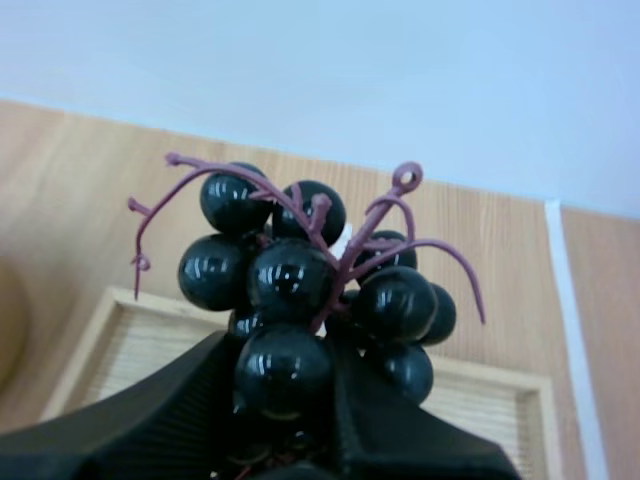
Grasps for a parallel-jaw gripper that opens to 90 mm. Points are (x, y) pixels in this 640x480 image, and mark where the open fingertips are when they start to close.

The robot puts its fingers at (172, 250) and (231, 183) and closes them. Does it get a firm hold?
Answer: No

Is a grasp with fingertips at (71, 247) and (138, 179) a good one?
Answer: No

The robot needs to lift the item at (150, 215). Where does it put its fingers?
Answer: [[124, 189], [158, 266]]

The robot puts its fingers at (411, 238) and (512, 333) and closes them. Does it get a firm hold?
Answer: Yes

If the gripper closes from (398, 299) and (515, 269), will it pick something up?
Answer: No

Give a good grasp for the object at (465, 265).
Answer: [[446, 235], [456, 273]]

